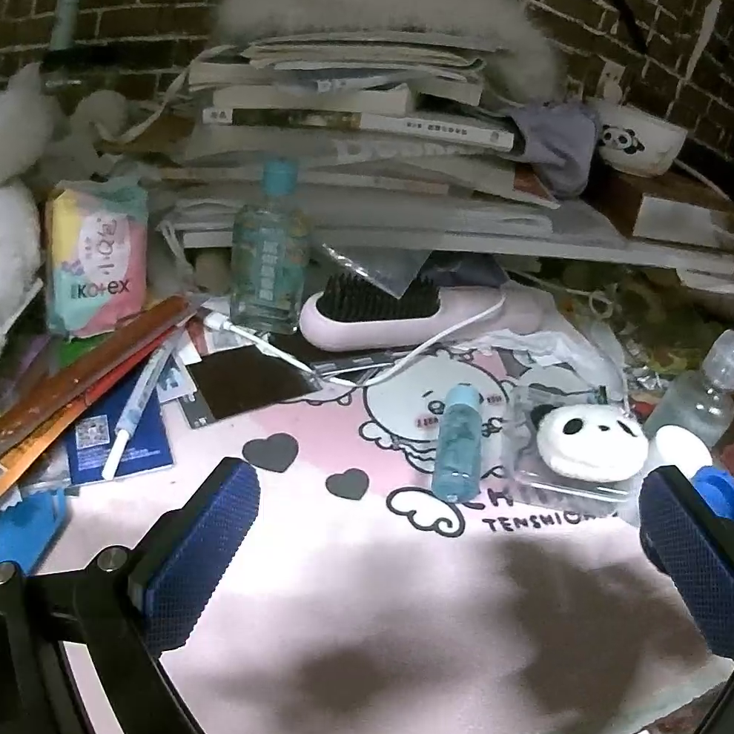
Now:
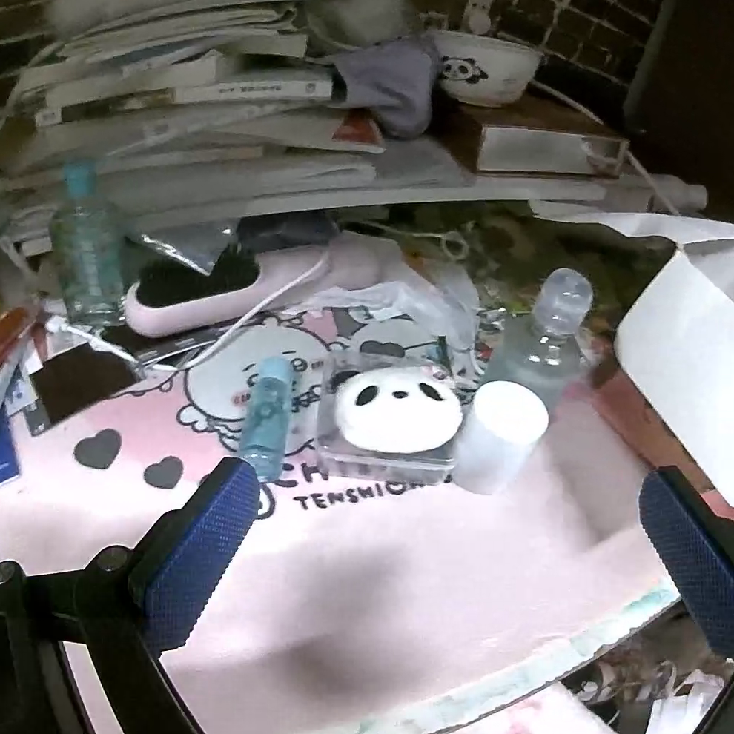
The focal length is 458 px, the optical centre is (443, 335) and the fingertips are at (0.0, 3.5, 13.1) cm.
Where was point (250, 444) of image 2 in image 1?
[444, 465]
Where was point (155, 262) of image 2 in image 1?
[341, 276]
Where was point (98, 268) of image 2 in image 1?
[276, 272]
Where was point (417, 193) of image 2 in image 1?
[583, 250]
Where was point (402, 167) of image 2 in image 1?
[570, 225]
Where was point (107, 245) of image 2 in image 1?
[290, 251]
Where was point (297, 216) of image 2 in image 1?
[472, 257]
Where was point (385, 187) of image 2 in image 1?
[561, 241]
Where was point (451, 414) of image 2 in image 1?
[641, 450]
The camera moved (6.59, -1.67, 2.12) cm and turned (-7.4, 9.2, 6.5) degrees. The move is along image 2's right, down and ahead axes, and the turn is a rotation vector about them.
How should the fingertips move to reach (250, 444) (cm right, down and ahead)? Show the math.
Same point in image 1: (444, 465)
Lens distortion: too large to triangulate
Depth ≈ 20.3 cm
Right of the camera ≈ -9.3 cm
Down from the camera ≈ 5.3 cm
From the fingertips = (right, down, depth) - fingertips = (-9.3, 5.3, 20.3) - (0.0, 3.5, 13.1) = (-9.3, 1.8, 7.2) cm
Between the fingers? no
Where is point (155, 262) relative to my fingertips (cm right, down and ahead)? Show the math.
Same point in image 1: (341, 276)
Lens distortion: too large to triangulate
Depth ≈ 24.7 cm
Right of the camera ≈ -18.4 cm
Down from the camera ≈ -4.7 cm
From the fingertips = (right, down, depth) - fingertips = (-18.4, -4.7, 24.7) - (0.0, 3.5, 13.1) = (-18.4, -8.2, 11.6) cm
Between the fingers? no
